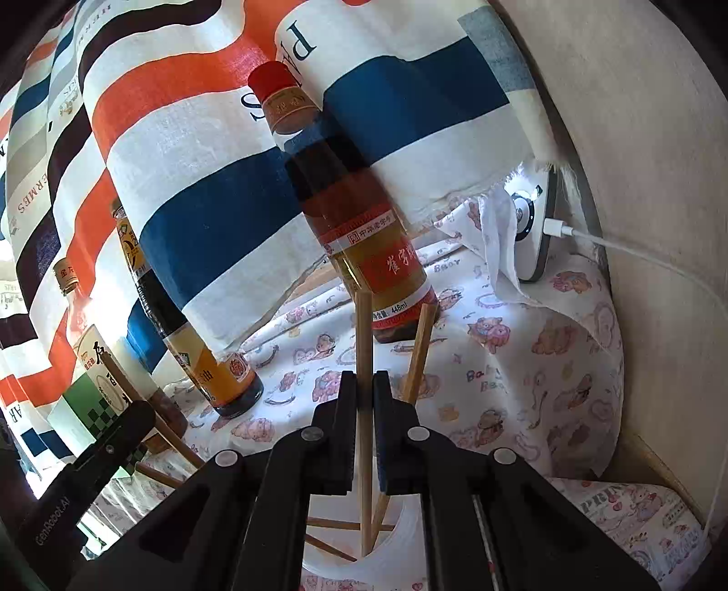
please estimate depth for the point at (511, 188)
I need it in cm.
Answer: Maybe 19.1 cm.
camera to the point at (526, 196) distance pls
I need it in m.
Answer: About 0.179 m from the camera.
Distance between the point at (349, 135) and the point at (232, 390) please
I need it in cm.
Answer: Somewhere around 23.6 cm.
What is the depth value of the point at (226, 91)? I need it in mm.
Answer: About 171 mm from the camera.
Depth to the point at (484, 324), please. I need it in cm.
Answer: Its depth is about 18.2 cm.
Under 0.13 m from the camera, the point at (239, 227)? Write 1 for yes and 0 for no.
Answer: 0
